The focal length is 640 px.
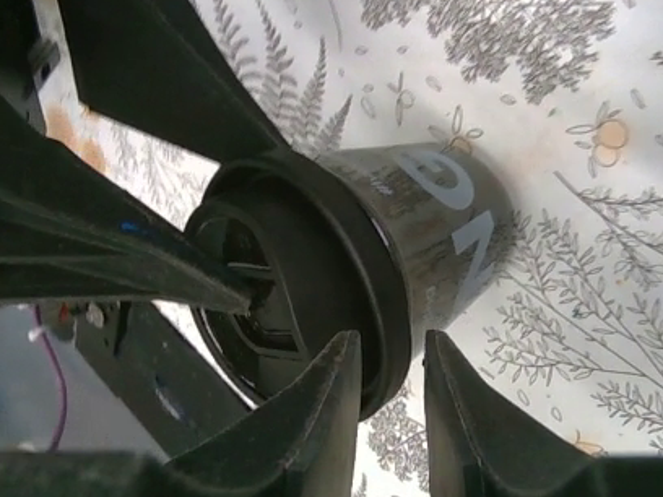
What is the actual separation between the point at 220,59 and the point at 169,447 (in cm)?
38.9

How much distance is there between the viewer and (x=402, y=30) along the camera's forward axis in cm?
25.4

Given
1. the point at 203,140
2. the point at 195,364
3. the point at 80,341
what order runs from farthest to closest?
the point at 80,341, the point at 195,364, the point at 203,140

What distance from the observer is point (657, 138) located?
0.653 ft

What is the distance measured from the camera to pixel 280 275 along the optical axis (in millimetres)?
163

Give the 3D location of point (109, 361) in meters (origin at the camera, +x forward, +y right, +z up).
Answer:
(0.532, -0.178, -0.091)

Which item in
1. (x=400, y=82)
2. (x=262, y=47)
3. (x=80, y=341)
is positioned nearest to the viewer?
(x=400, y=82)

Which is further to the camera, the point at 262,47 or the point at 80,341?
the point at 80,341

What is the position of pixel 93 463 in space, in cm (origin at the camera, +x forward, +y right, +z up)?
(3.5, -1.3, -1.2)

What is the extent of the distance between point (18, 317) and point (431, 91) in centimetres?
52.7

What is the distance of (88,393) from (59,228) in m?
0.458

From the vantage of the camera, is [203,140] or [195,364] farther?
[195,364]

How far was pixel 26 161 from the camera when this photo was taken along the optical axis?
0.144 metres

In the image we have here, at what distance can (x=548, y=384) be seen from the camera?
25.5cm

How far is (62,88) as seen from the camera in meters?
0.447

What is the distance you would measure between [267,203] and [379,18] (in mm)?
124

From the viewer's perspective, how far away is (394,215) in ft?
0.580

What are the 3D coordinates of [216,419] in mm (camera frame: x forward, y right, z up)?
(447, -78, -118)

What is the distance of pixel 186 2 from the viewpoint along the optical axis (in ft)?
0.612

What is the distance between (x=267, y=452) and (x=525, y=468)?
0.102 feet

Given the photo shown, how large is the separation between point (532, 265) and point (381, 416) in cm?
13.0

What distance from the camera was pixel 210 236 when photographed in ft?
0.626

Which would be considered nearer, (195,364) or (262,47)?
(262,47)
